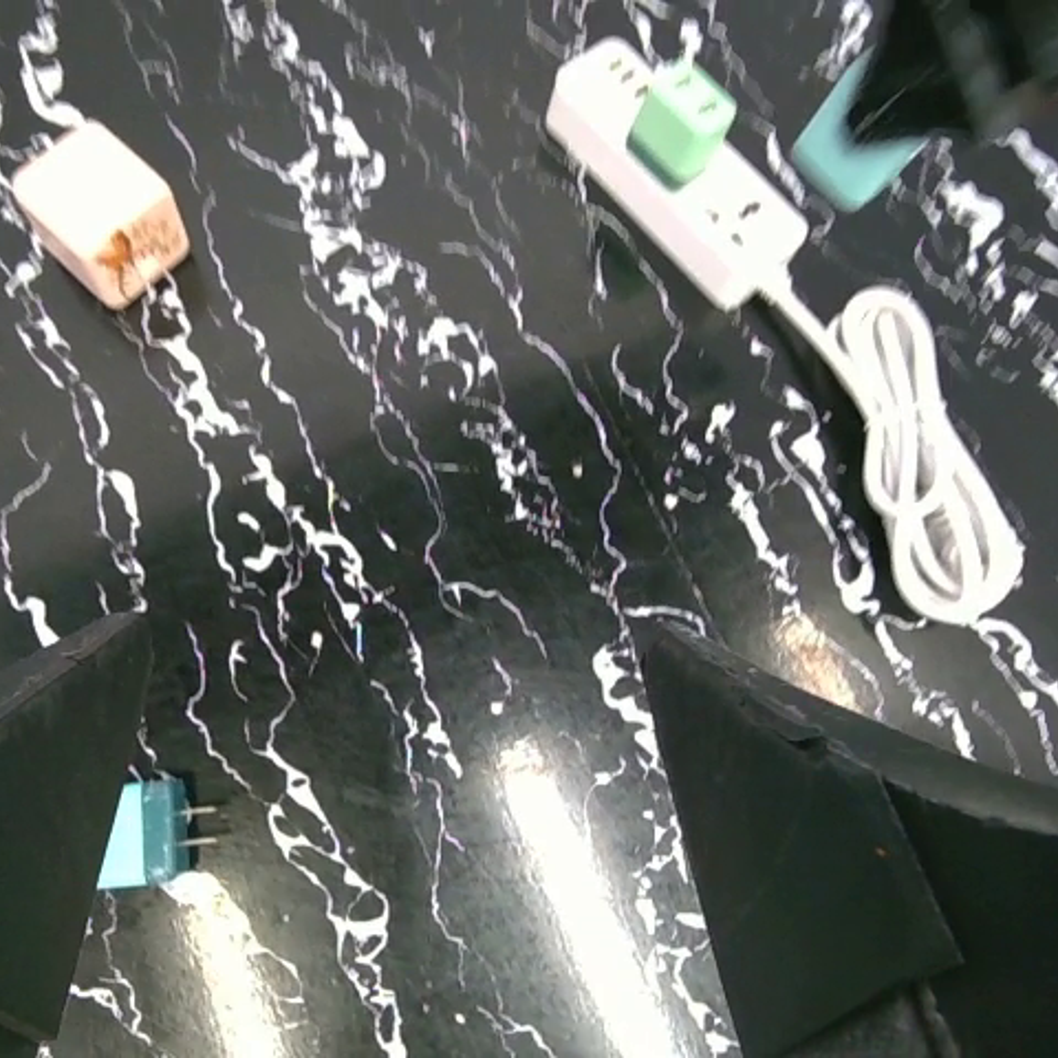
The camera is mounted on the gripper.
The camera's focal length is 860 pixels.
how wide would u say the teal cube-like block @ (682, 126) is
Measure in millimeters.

roughly 43 mm

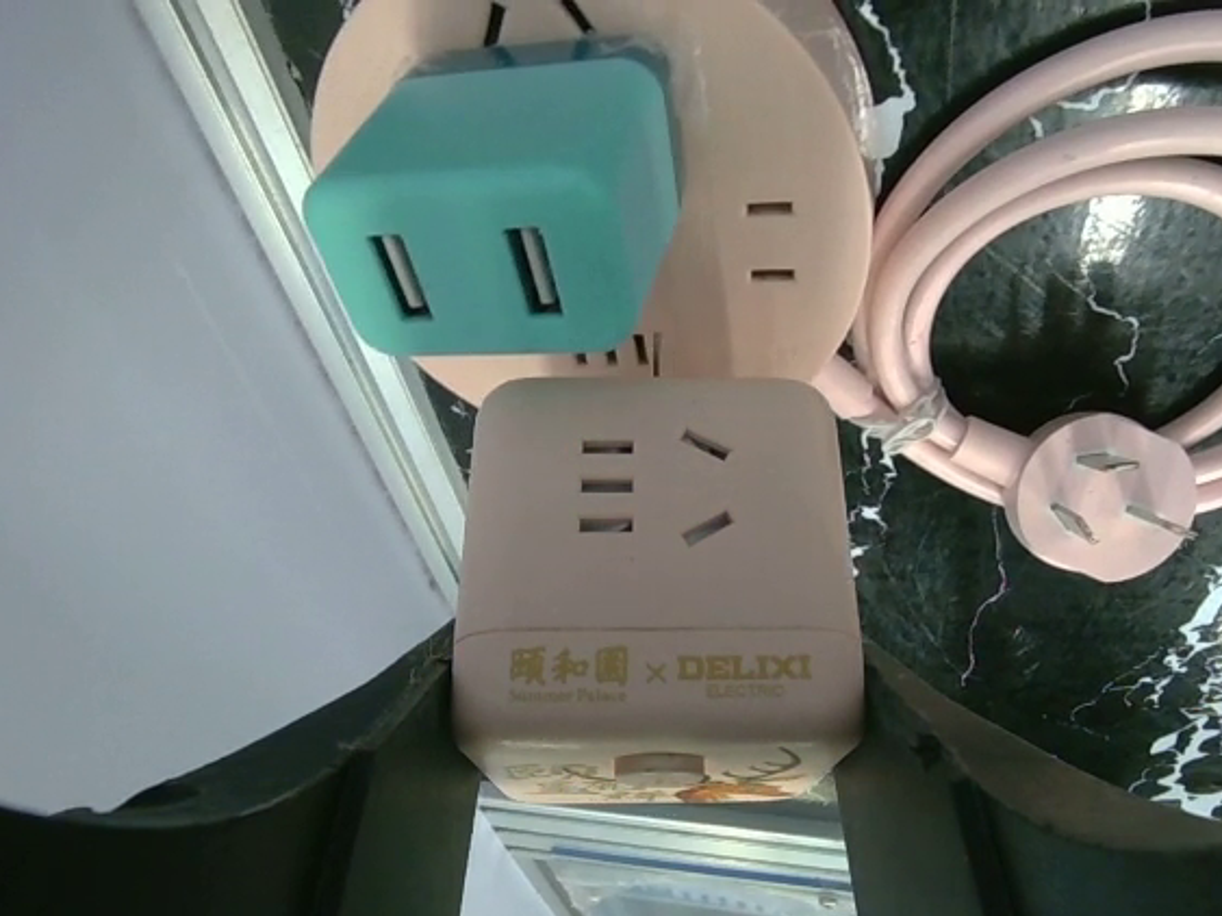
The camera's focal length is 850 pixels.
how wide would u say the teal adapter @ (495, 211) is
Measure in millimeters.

roughly 51 mm

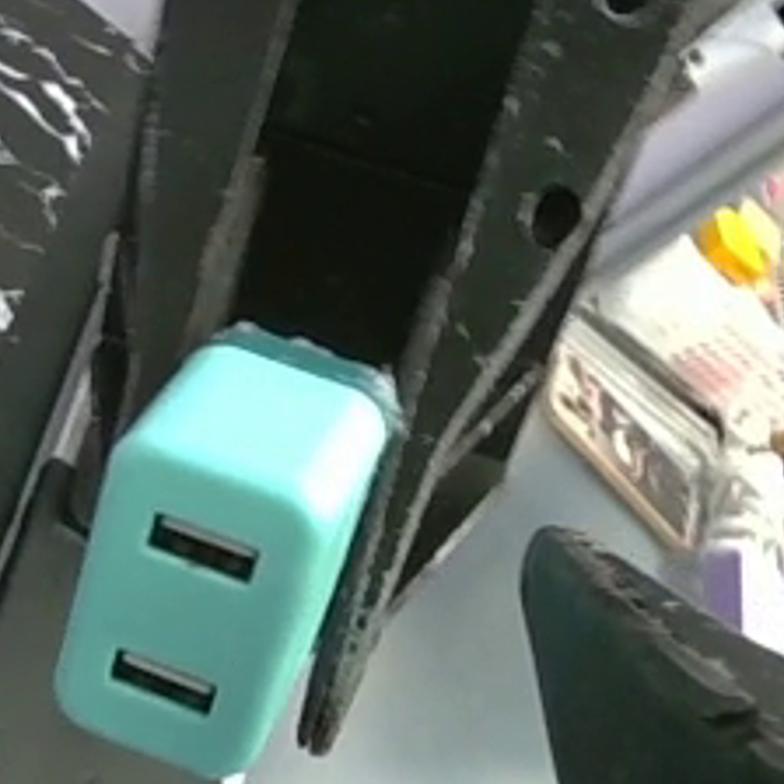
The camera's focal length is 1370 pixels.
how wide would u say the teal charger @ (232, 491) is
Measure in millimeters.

roughly 27 mm

